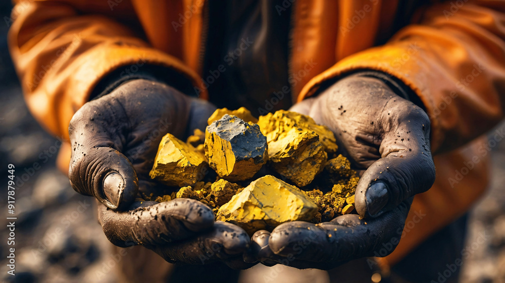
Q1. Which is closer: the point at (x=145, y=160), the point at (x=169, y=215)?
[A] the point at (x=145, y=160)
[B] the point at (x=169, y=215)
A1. B

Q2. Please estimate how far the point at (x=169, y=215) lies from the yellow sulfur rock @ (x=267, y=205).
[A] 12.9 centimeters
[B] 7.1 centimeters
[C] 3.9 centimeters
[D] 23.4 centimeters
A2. B

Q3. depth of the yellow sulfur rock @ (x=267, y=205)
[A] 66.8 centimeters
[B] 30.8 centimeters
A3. B

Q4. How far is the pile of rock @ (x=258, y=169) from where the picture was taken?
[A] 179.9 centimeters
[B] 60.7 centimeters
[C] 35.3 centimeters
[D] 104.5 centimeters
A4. C

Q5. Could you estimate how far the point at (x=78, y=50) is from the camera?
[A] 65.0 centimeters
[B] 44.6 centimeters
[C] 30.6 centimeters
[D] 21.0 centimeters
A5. B

